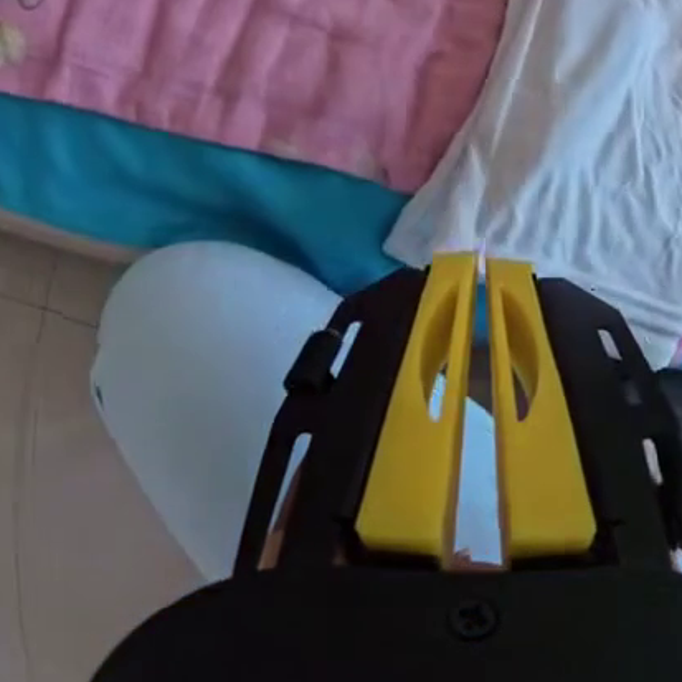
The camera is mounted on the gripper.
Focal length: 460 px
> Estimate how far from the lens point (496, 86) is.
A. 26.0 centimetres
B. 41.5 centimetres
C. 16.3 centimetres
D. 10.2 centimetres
A.
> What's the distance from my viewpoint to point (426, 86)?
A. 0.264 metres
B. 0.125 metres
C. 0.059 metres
A.
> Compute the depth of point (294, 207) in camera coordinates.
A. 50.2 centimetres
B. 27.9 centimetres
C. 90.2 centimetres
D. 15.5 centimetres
B.
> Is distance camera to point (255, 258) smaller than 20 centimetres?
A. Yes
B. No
B.
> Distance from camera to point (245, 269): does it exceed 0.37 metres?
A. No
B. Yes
A.
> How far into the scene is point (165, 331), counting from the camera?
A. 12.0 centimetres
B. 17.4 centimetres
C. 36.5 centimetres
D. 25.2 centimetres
D.
